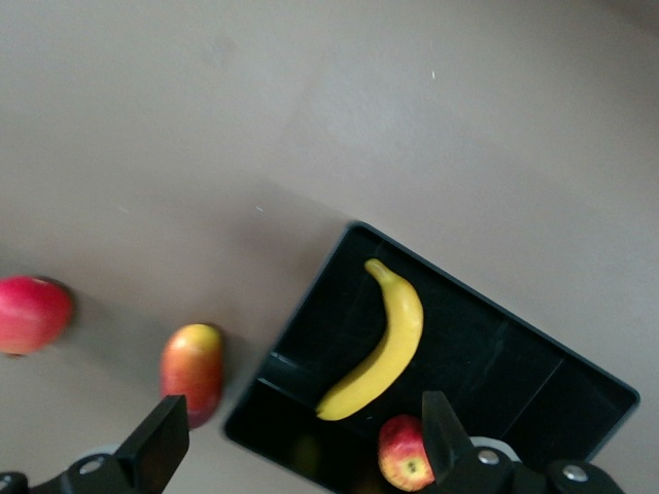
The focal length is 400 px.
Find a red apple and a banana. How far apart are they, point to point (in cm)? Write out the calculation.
Red apple: pixel (35, 306), depth ≈ 39.5 cm
Banana: pixel (367, 381), depth ≈ 42.7 cm
Gap across the image ≈ 34.4 cm
Depth gap = 42.7 − 39.5 = 3.2 cm
Straight-line distance = √(gap across the image² + depth gap²) = √(34.4² + 3.2²) = 34.5 cm
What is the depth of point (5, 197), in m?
0.424
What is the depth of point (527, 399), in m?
0.474
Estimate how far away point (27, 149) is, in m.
0.414
